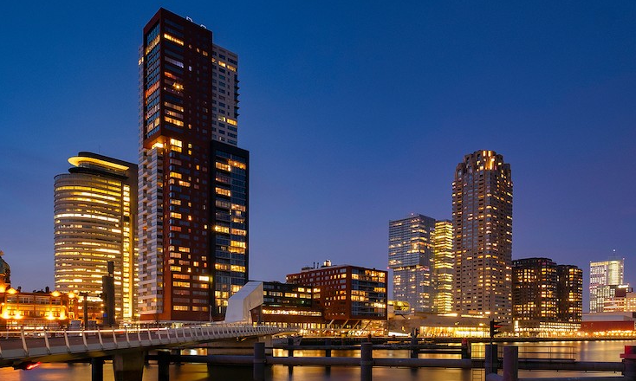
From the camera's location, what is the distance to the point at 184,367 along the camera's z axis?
78.9 meters

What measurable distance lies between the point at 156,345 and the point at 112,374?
3023 centimetres

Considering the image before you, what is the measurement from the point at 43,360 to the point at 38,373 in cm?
5524

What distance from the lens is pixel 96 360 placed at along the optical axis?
5129 cm

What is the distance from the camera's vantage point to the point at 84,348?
1247 inches

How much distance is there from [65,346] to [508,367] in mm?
25546

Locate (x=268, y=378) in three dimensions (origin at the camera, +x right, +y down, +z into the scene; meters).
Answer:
(-5.74, 22.29, 63.56)

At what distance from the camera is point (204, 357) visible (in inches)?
1867

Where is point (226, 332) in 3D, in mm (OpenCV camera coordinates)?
(-11307, 18060, 68564)

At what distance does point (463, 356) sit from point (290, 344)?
30263 mm

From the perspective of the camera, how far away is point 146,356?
187 ft

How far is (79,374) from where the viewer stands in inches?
2715

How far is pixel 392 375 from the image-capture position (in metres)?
71.1

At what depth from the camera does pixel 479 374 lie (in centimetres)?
6427

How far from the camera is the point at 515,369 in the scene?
32737 millimetres

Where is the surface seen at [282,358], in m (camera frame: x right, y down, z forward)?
(-2.73, 13.57, 43.18)

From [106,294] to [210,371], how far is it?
17.1 metres
